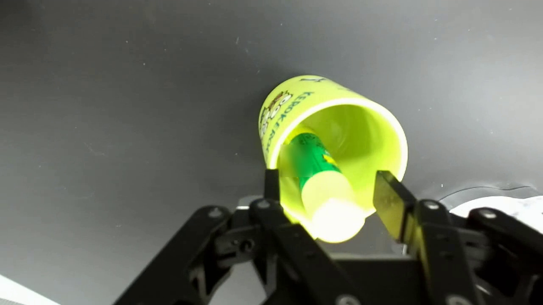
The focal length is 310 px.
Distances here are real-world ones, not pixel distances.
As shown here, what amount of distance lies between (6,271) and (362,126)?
361 mm

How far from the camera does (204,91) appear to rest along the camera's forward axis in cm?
25.8

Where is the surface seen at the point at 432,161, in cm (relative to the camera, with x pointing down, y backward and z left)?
(0.7, -31.1, -15.8)

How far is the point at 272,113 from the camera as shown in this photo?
215 millimetres

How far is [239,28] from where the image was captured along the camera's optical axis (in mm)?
242

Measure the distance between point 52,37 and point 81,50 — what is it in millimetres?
20

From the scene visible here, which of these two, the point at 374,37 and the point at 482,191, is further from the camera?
the point at 482,191

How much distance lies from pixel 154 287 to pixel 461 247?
88mm

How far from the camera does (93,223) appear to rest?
0.964 feet

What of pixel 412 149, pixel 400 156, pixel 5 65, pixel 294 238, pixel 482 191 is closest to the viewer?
pixel 294 238

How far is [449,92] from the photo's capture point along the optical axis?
285 millimetres

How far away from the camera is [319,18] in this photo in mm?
246

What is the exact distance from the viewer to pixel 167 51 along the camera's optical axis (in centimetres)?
24.3

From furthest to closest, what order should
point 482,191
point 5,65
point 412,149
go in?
point 482,191 > point 412,149 > point 5,65

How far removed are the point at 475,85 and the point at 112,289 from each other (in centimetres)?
41.1

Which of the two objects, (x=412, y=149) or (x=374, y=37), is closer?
(x=374, y=37)

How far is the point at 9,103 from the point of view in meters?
0.243

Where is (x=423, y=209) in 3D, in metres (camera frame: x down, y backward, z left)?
(0.022, -0.123, -0.059)

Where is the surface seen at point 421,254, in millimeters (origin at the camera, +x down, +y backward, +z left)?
(31, -96, -45)

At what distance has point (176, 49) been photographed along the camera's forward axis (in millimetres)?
243

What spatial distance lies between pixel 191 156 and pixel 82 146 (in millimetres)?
90

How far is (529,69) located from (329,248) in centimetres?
25.8
